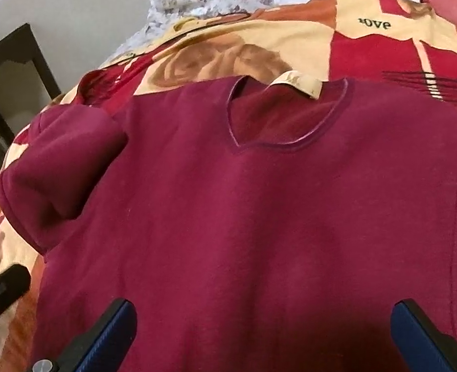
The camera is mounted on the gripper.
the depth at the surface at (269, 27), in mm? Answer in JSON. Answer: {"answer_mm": 388}
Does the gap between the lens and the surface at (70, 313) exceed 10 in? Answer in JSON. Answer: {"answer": false}
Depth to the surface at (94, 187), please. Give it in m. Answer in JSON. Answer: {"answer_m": 0.258}
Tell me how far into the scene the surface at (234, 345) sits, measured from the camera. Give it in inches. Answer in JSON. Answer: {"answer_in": 5.8}
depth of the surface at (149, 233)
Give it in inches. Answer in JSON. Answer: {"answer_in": 8.2}
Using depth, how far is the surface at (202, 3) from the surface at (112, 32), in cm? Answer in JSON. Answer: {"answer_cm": 72.4}
